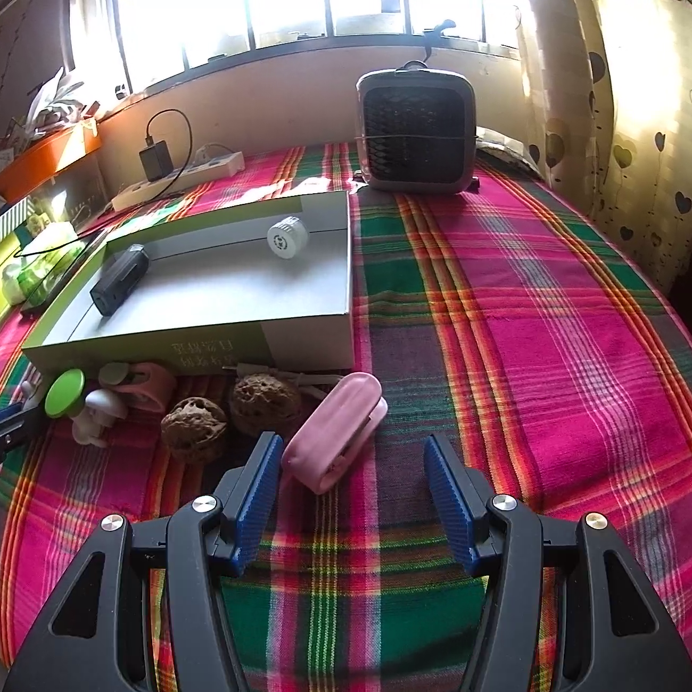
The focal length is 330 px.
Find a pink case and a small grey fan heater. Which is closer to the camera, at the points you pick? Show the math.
Pink case: pixel (335, 437), depth ≈ 11.3 cm
Small grey fan heater: pixel (417, 133), depth ≈ 24.6 cm
Depths: 11.3 < 24.6
Closer: pink case
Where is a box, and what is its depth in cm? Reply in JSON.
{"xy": [229, 288], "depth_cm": 21.3}
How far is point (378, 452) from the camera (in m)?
0.130
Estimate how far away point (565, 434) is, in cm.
12.2
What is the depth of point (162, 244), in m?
0.251
